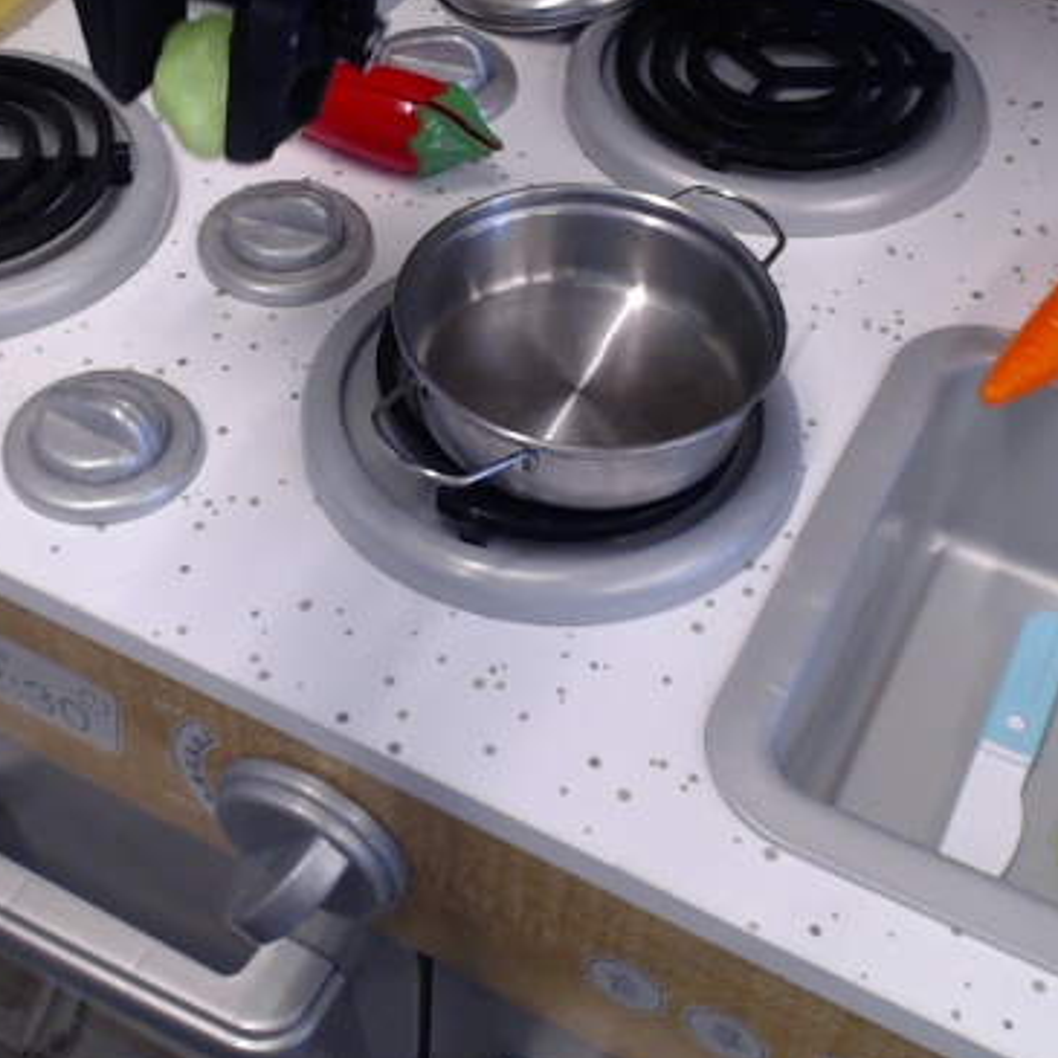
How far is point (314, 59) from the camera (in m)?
0.417
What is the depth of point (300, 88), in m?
0.438
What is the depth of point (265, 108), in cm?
42.0
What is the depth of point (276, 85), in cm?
41.2
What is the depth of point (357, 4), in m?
0.398
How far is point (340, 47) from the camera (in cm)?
40.6
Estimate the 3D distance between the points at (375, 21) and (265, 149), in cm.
4.6
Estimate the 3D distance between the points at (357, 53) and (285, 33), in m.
0.017
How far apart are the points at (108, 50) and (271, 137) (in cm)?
5.0
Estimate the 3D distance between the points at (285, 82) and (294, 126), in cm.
3.3
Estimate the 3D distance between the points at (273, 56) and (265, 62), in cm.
0.4
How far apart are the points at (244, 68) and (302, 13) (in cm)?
2.2
